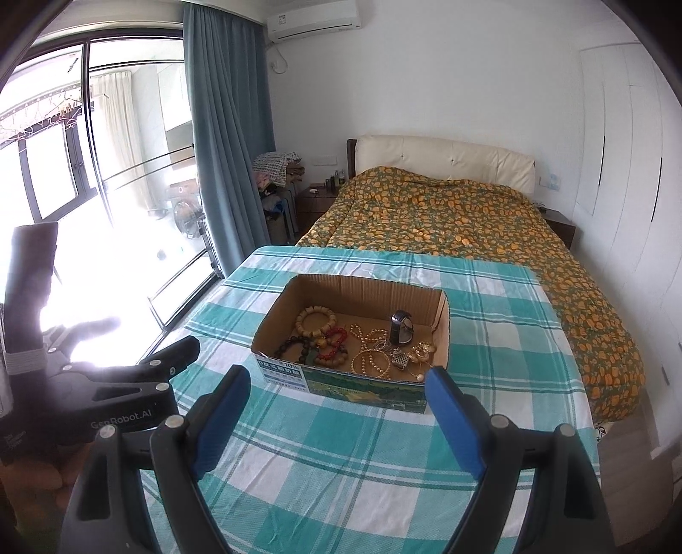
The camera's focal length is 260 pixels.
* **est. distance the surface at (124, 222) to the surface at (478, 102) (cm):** 366.6
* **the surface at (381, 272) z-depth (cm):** 66.5
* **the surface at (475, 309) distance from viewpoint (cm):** 52.1
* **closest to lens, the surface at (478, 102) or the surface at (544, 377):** surface at (544, 377)
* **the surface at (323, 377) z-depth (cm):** 35.6
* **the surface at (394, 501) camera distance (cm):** 25.2
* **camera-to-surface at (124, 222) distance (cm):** 206.5
